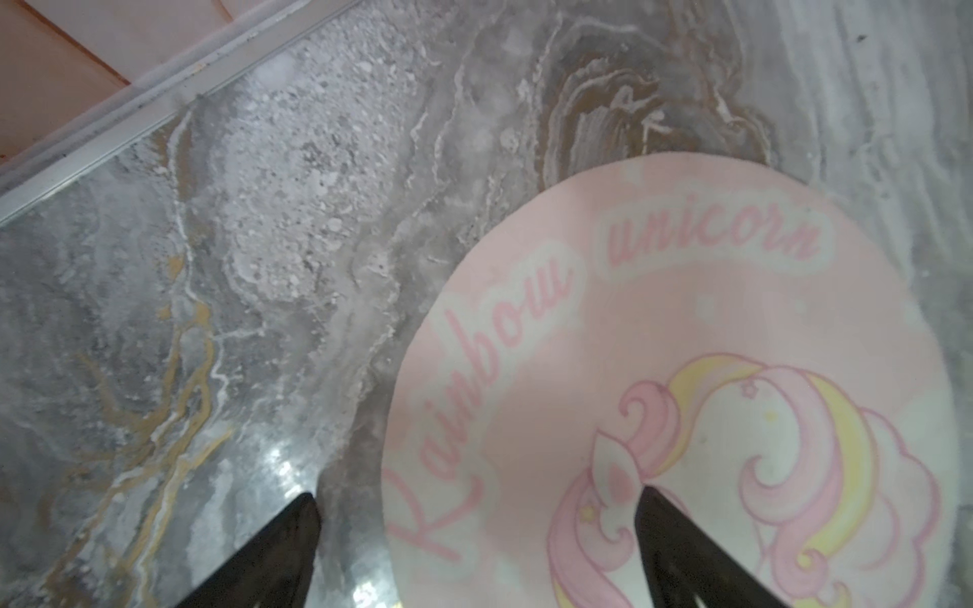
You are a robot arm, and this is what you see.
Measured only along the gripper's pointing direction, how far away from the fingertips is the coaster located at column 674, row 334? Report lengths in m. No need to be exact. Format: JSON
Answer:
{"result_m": 0.03}
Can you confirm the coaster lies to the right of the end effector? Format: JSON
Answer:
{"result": true}
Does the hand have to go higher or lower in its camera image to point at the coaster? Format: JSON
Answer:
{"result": "up"}
